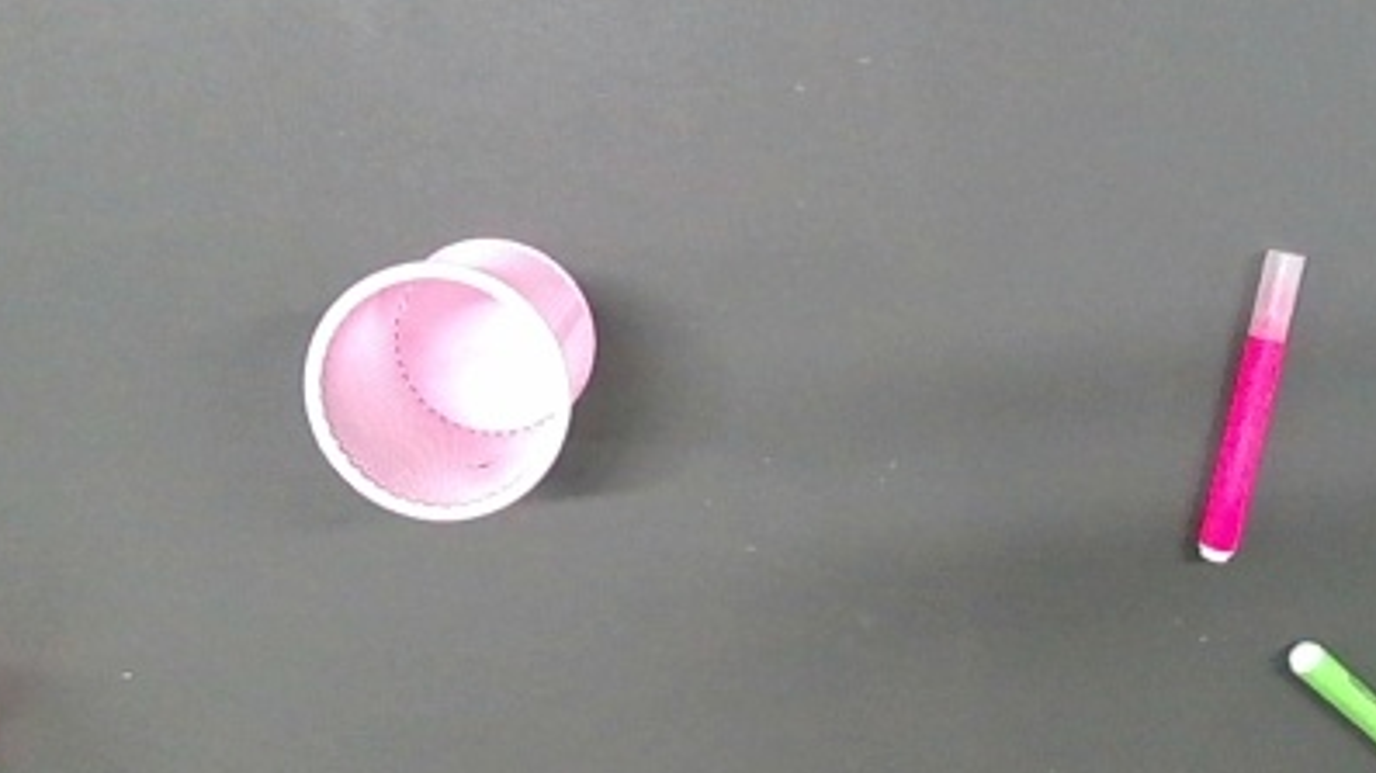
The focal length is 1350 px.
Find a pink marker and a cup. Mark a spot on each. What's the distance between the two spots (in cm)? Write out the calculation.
Pink marker: at (1249, 421), depth: about 55.3 cm
Cup: at (448, 369), depth: about 54.5 cm
Gap in the image plane: about 32.8 cm
Depth gap = 55.3 - 54.5 = 0.8 cm
Total distance = sqrt(gap in the image plane^2 + depth gap^2) = sqrt(32.8^2 + 0.8^2) = 32.8 cm
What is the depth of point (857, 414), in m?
0.56
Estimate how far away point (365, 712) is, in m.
0.59
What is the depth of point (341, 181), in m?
0.53
